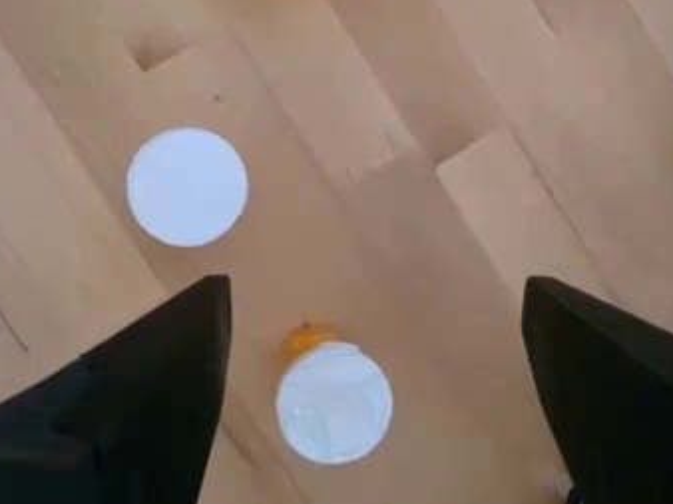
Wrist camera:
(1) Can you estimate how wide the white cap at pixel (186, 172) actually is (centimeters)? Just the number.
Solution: 4.4
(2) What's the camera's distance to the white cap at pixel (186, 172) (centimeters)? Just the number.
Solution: 24.1
